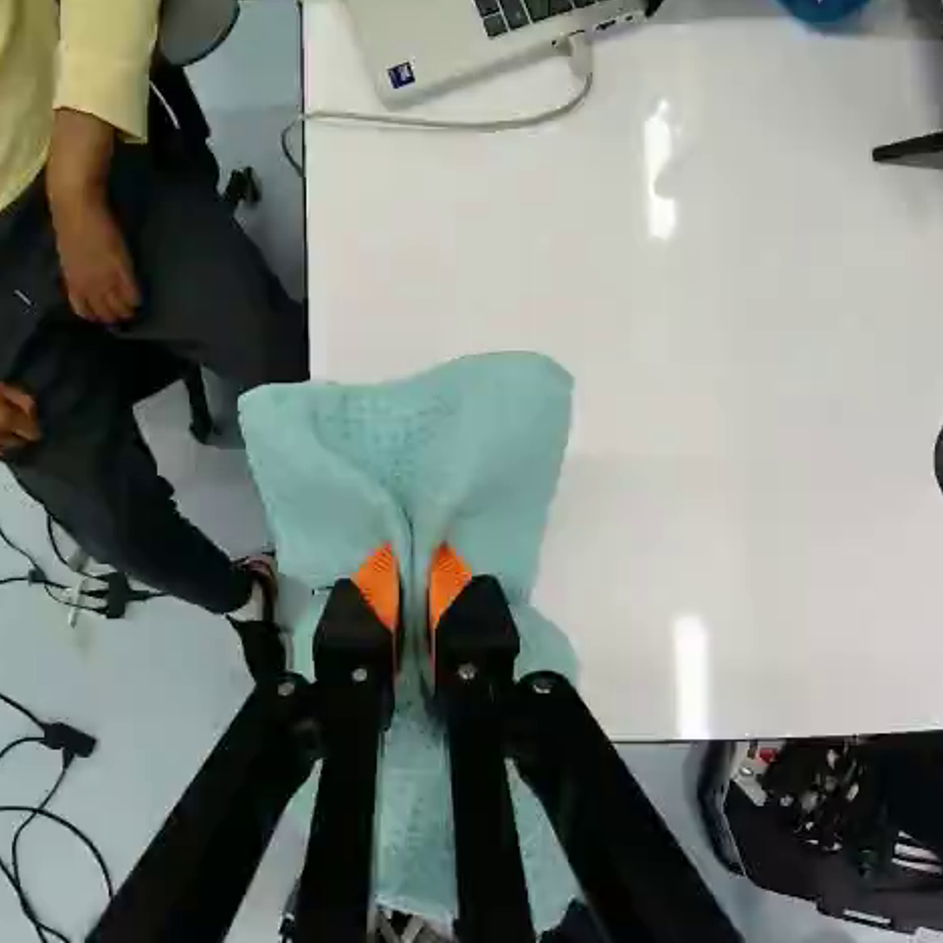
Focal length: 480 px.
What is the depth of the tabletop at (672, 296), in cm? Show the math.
Physical span ≈ 55.5 cm
Edges: (665, 15), (684, 736)
Span in the image = √((684 − 665)² + (736 − 15)²) = 721 px
Distance from the camera = focal length × physical span / span in the image = 480 × 55.5 / 721 = 36.9 cm
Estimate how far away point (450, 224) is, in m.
0.373
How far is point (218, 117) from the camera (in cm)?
121.6
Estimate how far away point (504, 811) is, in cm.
9.4
